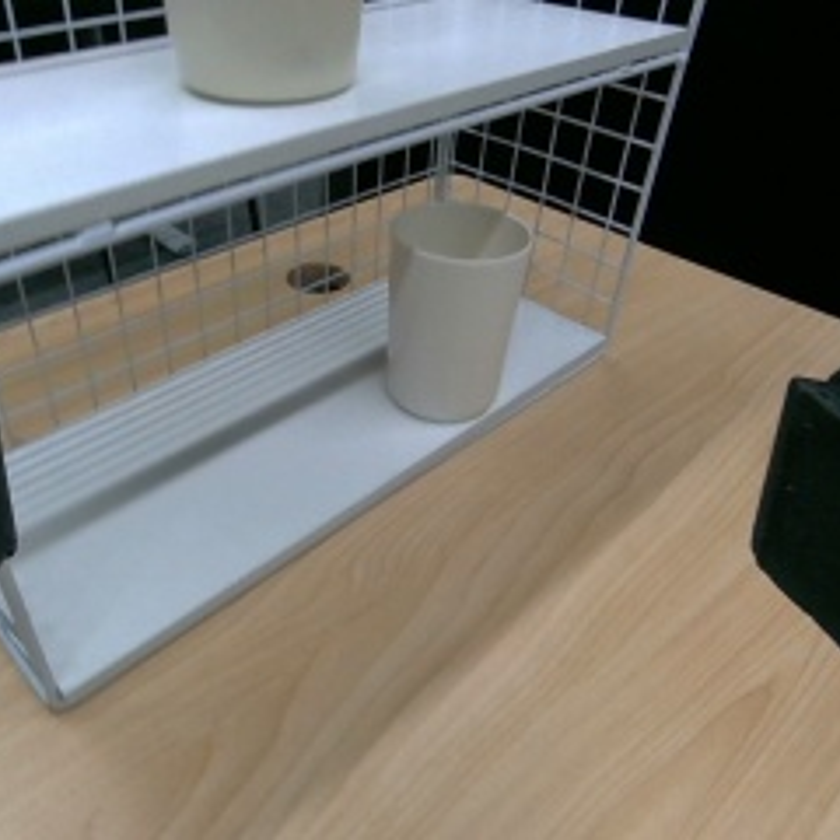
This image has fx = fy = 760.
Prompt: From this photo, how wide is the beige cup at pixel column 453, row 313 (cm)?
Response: 6.3

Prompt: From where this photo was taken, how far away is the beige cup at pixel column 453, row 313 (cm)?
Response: 37.9

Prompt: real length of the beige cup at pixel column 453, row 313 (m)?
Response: 0.117

